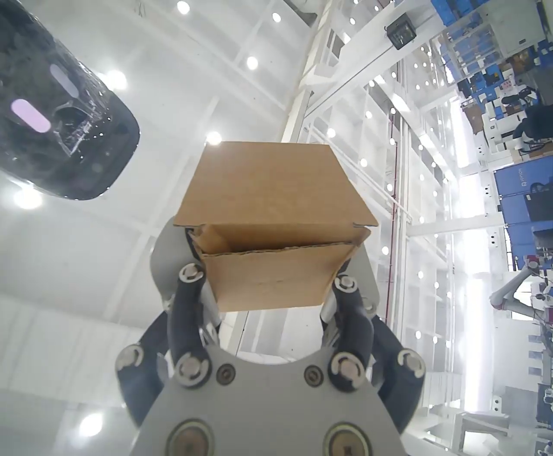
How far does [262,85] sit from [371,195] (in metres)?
5.728

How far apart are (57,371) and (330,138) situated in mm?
10270

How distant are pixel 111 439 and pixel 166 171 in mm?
6601

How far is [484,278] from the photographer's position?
677.7 centimetres

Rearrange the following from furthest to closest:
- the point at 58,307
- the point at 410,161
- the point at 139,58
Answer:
1. the point at 410,161
2. the point at 139,58
3. the point at 58,307

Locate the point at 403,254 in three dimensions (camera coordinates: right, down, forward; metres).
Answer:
(5.118, 0.919, 7.765)

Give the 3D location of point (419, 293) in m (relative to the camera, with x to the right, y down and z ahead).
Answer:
(5.930, 2.501, 7.914)

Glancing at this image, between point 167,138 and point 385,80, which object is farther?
point 385,80

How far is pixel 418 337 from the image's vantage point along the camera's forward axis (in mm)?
7604

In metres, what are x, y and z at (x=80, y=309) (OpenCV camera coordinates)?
(-4.347, 1.822, 4.473)

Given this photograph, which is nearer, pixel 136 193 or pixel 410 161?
pixel 136 193

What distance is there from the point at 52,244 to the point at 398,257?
10.415 metres

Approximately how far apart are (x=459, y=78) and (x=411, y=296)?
709.1cm

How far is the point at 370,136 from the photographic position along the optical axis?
8226mm

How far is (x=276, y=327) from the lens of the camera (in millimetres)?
6558

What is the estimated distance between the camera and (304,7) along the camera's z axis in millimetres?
7071

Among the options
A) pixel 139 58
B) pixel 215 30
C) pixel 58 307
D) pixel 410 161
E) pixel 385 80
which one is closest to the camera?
pixel 58 307

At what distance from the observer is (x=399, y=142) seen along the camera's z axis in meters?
8.323

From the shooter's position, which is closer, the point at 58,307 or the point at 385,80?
the point at 58,307

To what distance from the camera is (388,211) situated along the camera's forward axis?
8462 mm

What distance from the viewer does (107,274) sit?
15.562 ft

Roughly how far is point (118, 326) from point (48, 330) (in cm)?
140.0

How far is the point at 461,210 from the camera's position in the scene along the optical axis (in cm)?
710.3
